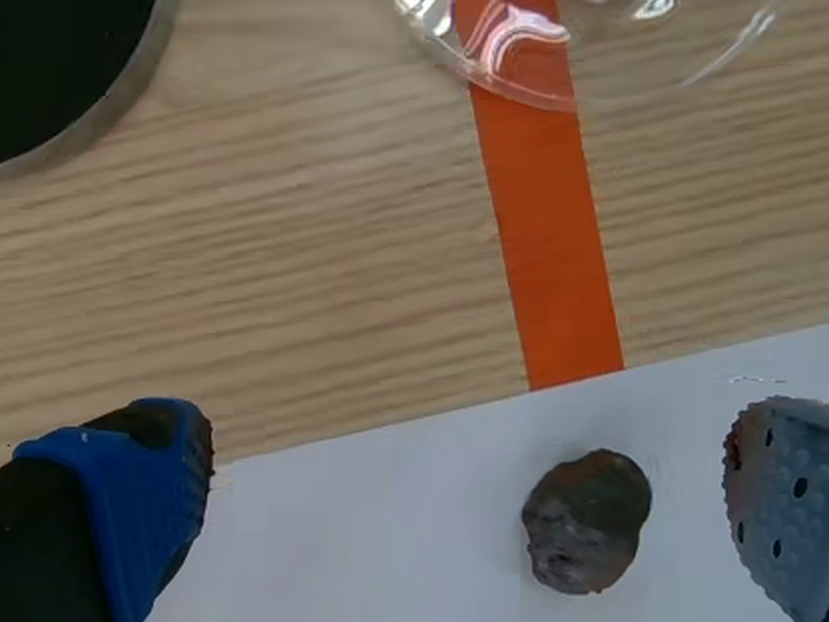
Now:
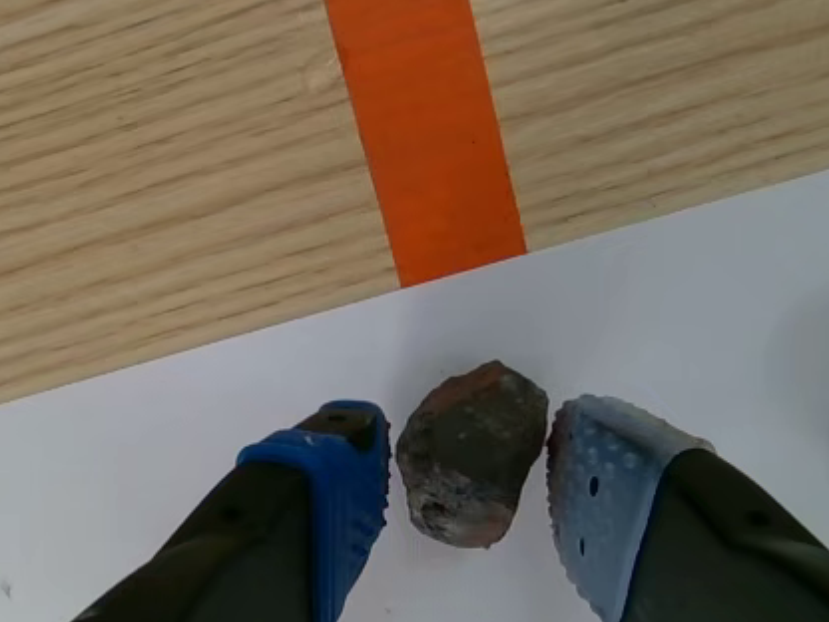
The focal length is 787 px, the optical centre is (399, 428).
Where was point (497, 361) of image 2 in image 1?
[604, 449]
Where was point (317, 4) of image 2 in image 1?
[484, 184]
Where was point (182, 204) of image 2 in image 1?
[369, 319]
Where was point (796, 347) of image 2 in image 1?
hidden
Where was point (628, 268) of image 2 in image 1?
[697, 384]
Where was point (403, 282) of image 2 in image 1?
[532, 387]
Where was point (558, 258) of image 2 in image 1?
[647, 374]
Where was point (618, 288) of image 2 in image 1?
[689, 398]
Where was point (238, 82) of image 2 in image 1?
[421, 234]
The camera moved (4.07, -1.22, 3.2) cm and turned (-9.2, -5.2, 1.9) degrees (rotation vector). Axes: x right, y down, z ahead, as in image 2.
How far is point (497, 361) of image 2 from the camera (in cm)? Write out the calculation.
In image 1: (604, 449)
Lens distortion: small
Without the rotation = (604, 449) rotated by (9.2, 5.2, -1.9) degrees = (683, 312)
Disparity in x = 683 - 497 = 186 px
Pixels from centre = 683 - 399 = 284 px
Depth = (focal length * move right - pixels from centre * move ahead) / disparity = (787 * 4.07 - 284 * 3.2) / 186 = (3203.09 - 908.8) / 186 = 2294.29 / 186 = 12.3 cm
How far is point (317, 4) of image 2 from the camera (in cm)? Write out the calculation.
In image 1: (484, 184)
Lens distortion: small
Without the rotation = (484, 184) rotated by (9.2, 5.2, -1.9) degrees = (555, 28)
Disparity in x = 555 - 317 = 238 px
Pixels from centre = 555 - 399 = 156 px
Depth = (focal length * move right - pixels from centre * move ahead) / disparity = (787 * 4.07 - 156 * 3.2) / 238 = (3203.09 - 499.2) / 238 = 2703.89 / 238 = 11.4 cm
